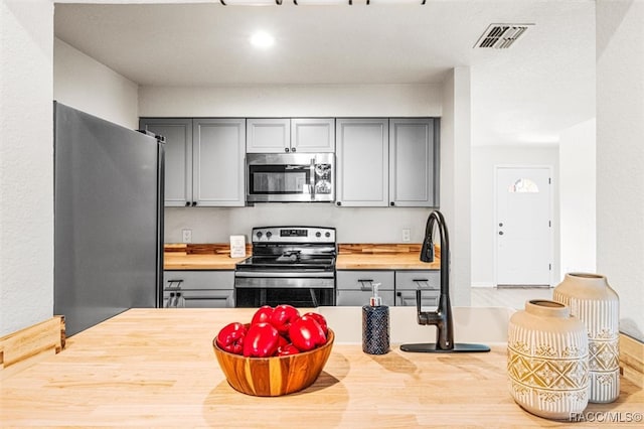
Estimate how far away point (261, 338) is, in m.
0.894
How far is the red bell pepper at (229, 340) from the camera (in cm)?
95.0
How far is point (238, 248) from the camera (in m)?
3.615
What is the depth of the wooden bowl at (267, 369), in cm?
88.8
